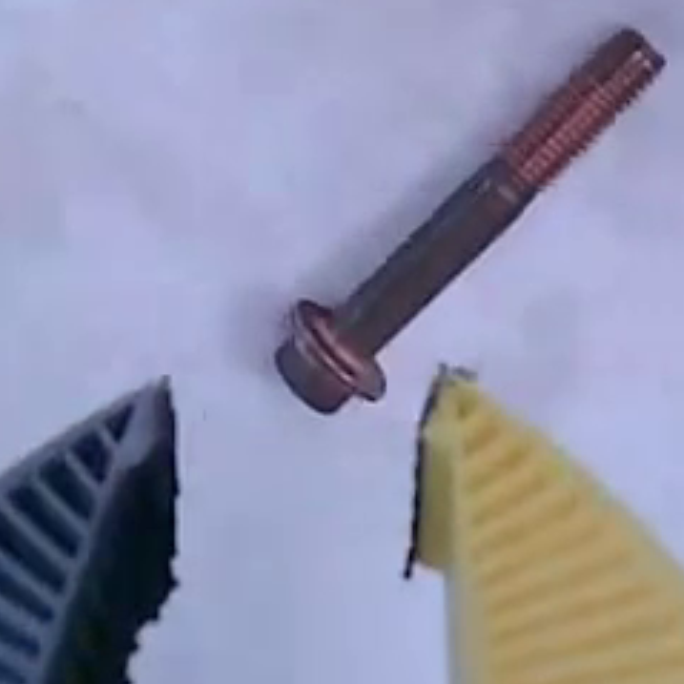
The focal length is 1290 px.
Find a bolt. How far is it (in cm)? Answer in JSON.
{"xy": [465, 221], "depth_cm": 20.2}
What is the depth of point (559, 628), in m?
0.099
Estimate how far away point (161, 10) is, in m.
0.191
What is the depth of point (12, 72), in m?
0.196
